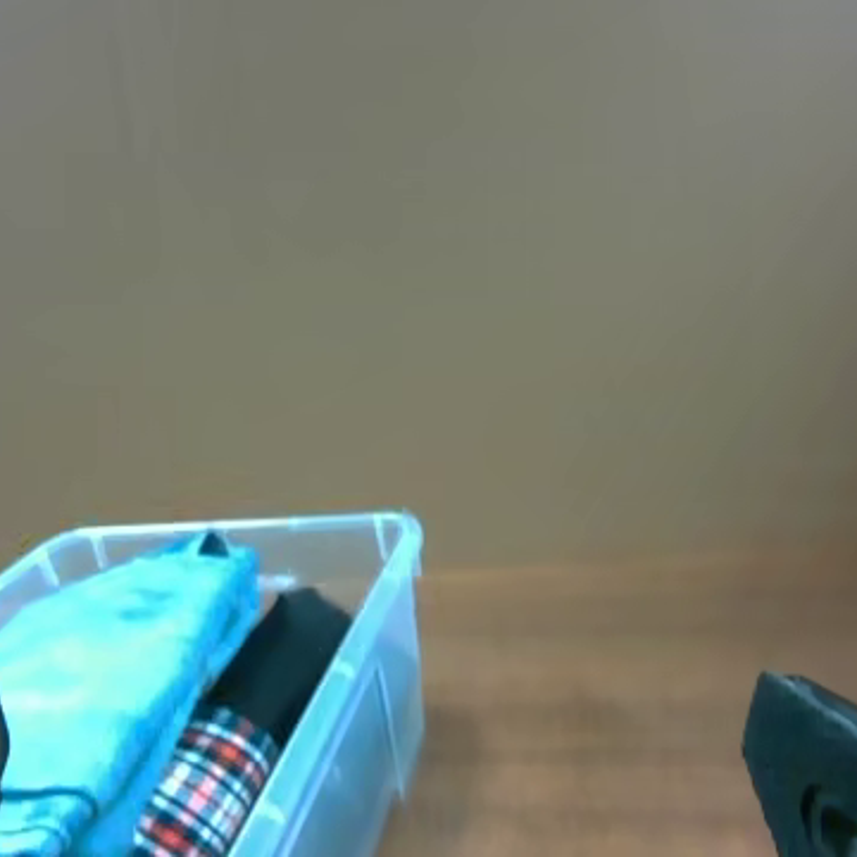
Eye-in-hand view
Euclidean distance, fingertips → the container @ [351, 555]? Distance is 15.1 inches.
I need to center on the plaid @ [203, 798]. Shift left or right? Confirmed: left.
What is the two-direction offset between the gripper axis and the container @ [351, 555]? Move the gripper 1.2 inches left and 7.8 inches down.
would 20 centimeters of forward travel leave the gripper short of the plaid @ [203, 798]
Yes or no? No
